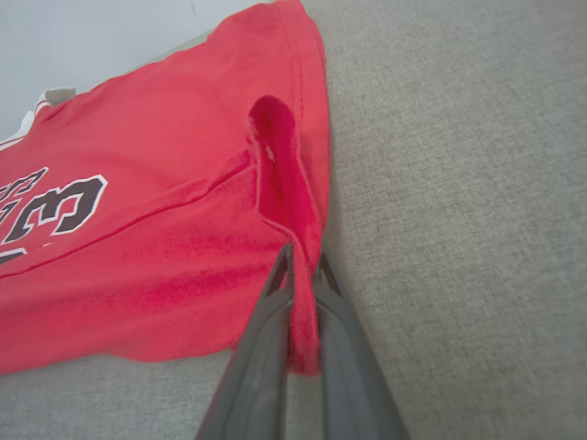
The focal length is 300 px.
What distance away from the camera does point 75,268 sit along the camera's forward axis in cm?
15.4

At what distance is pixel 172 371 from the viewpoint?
0.11m

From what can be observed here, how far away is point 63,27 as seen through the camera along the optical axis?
0.49m

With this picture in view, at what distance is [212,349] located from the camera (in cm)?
10.9

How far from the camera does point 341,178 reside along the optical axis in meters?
0.13

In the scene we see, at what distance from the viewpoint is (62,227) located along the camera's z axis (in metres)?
0.18

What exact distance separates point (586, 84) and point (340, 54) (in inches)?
4.76

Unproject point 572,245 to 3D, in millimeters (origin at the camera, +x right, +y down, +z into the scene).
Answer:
(83, 7, 81)

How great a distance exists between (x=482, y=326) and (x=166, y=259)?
124mm

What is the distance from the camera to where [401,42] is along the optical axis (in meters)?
0.17

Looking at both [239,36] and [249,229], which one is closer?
[249,229]

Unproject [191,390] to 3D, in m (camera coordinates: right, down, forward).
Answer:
(-0.036, 0.060, 0.103)

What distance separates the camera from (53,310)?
144 mm

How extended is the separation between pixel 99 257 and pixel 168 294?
5.1 cm

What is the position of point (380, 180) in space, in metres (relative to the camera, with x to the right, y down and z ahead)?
(0.035, -0.016, 0.119)

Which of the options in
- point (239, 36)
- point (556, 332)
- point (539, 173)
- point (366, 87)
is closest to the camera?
point (556, 332)

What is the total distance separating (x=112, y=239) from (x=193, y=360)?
0.08m

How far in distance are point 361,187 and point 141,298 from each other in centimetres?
10.5

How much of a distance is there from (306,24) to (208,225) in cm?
15.2

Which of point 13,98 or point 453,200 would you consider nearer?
point 453,200

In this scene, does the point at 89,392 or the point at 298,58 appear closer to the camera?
the point at 89,392

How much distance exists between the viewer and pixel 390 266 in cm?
9.8

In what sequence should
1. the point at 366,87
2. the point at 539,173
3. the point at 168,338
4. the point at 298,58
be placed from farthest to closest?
the point at 298,58, the point at 366,87, the point at 168,338, the point at 539,173
